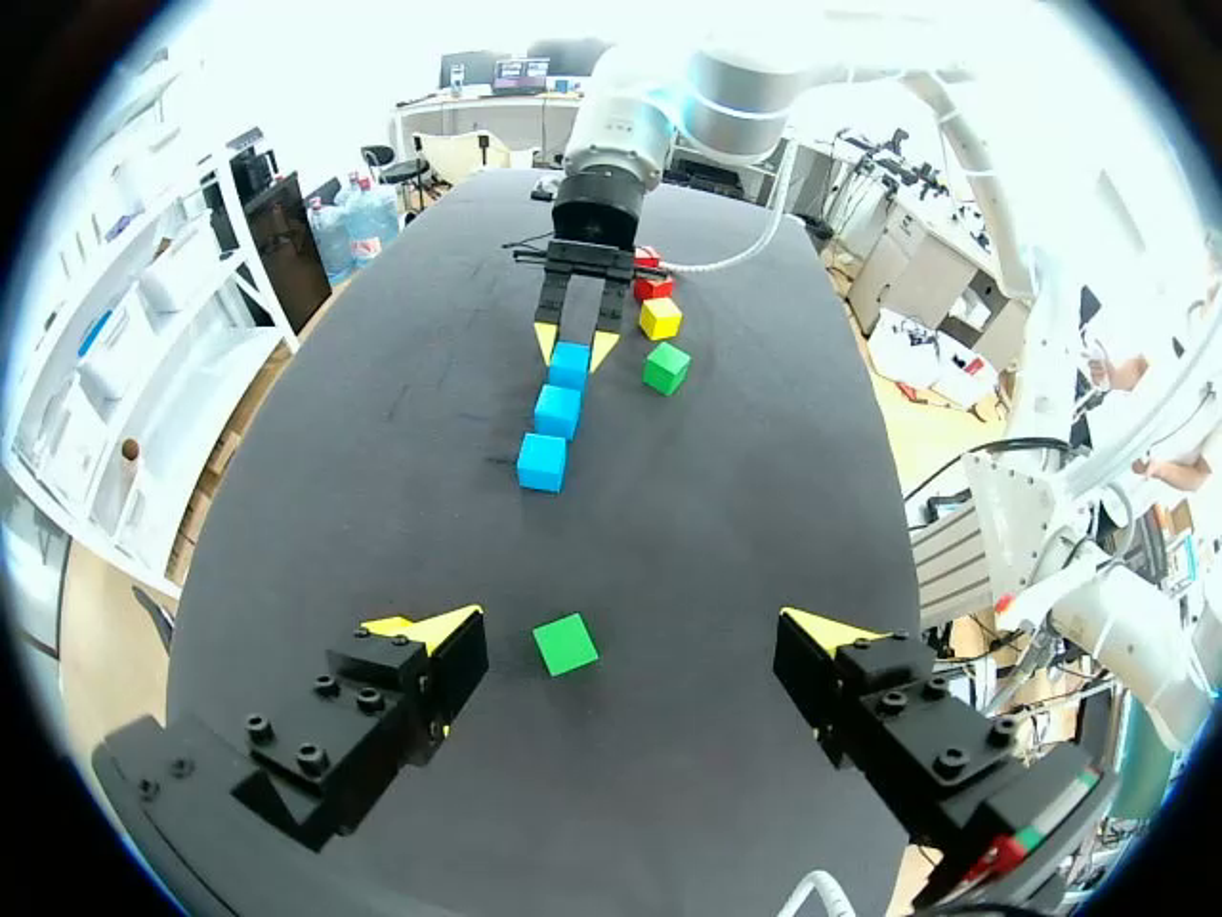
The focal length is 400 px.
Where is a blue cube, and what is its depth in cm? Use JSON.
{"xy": [541, 459], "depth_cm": 27.9}
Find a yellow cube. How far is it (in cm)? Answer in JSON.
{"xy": [659, 314], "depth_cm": 37.7}
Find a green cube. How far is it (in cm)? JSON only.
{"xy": [566, 644], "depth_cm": 21.9}
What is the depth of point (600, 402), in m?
0.348
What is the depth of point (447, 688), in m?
0.075
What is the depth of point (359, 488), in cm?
27.4
